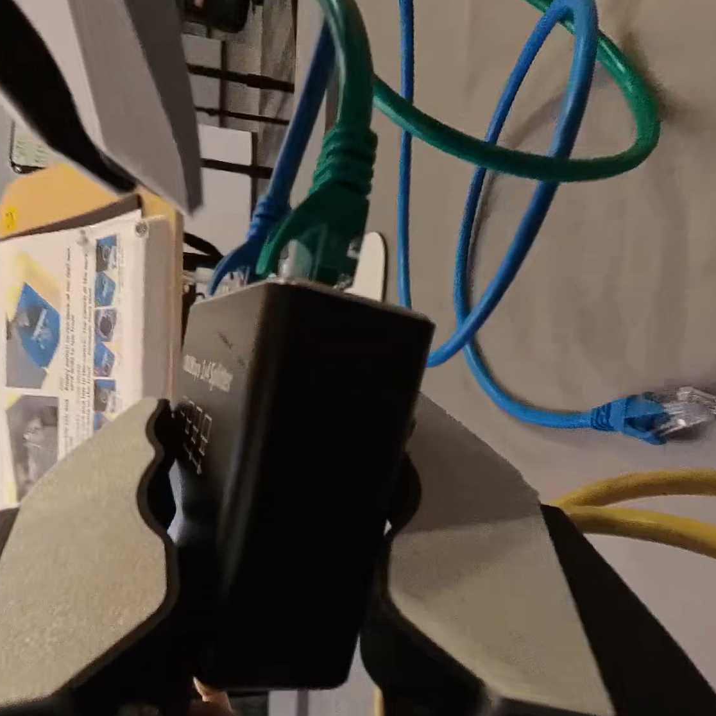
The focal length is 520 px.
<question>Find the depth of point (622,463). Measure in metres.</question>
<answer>About 0.198 m.</answer>
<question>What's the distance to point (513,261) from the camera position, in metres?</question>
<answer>It's about 0.209 m away.</answer>
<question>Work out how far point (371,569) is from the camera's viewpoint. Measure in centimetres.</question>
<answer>Around 7.9 cm.</answer>
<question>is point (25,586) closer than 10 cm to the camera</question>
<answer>yep</answer>
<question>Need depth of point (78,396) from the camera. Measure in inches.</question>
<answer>Looks like 16.3 in.</answer>
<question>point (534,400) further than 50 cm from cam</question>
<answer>nope</answer>
